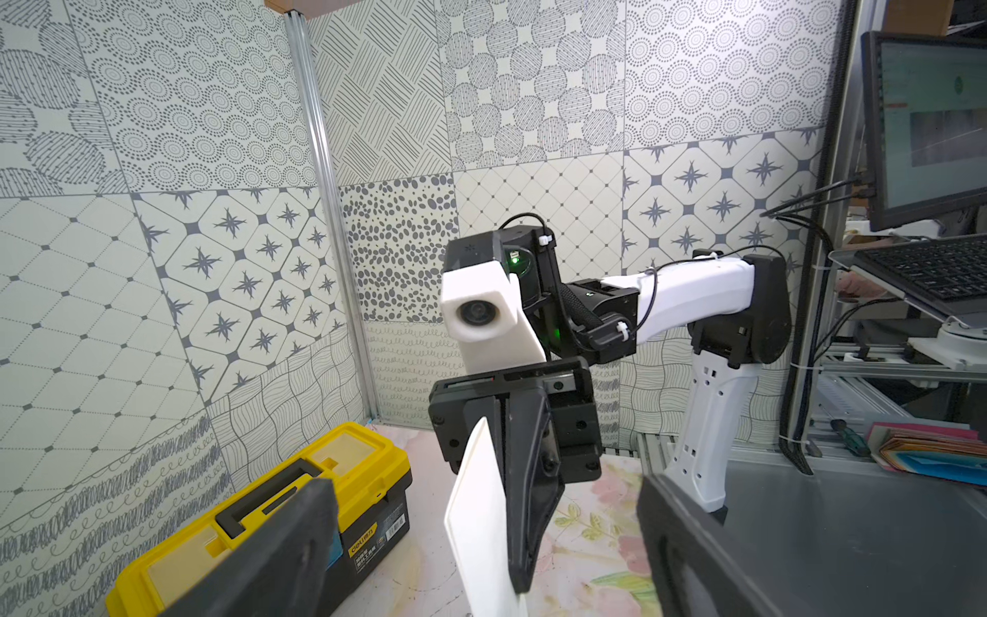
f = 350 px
Q: How far is the paper at [478, 504] beyond where the jaws currently end, along the gripper axis? Answer in inches.
A: 0.7 inches
Q: To get the tool pointing straight at the paper at [478, 504], which way do I go and by how much? Answer in inches.
A: 0.1 inches to the left, 1.2 inches down
